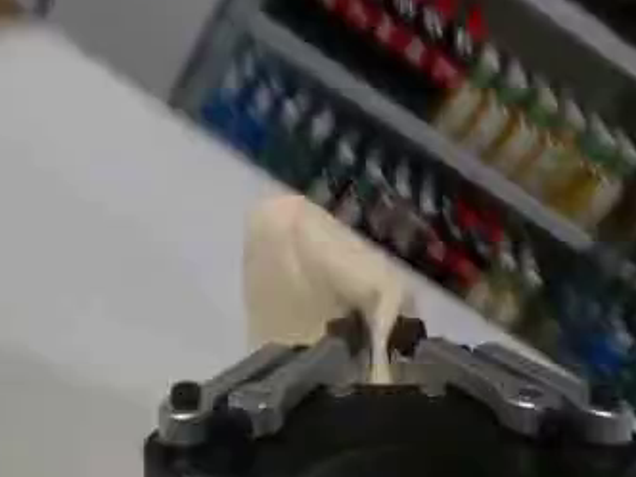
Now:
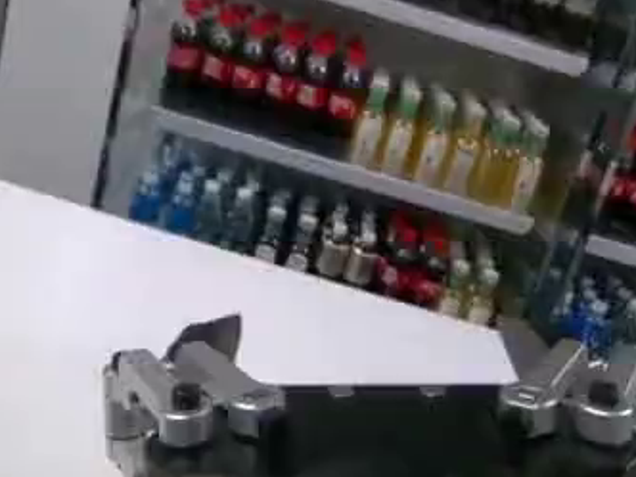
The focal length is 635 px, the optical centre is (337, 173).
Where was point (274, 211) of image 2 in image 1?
[344, 153]
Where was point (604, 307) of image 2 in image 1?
[628, 340]
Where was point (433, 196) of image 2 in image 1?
[505, 187]
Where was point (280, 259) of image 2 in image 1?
[334, 204]
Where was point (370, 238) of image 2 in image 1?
[429, 208]
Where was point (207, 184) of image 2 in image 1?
[285, 105]
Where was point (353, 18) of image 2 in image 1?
out of view
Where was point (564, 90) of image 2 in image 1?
out of view
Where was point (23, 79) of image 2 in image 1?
out of view
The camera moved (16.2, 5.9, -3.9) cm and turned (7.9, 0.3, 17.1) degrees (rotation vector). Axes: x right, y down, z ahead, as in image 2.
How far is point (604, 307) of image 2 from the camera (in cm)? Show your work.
In image 1: (628, 340)
Lens distortion: small
Corrected for the turn = (628, 340) rotated by (-7.9, -0.3, -17.1) degrees = (685, 338)
Parallax in x = 685 - 604 = 81 px
Pixels from centre = 685 - 337 = 348 px
Depth = (focal length * move right - pixels from centre * move ahead) / parallax = (635 * 16.2 - 348 * (-3.9)) / 81 = (10287 - (-1357.2)) / 81 = 11644.2 / 81 = 143.8 cm
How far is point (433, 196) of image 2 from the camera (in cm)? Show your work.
In image 1: (505, 187)
Lens distortion: small
Corrected for the turn = (505, 187) rotated by (-7.9, -0.3, -17.1) degrees = (512, 224)
Parallax in x = 512 - 433 = 79 px
Pixels from centre = 512 - 337 = 175 px
Depth = (focal length * move right - pixels from centre * move ahead) / parallax = (635 * 16.2 - 175 * (-3.9)) / 79 = (10287 - (-682.5)) / 79 = 10969.5 / 79 = 138.9 cm
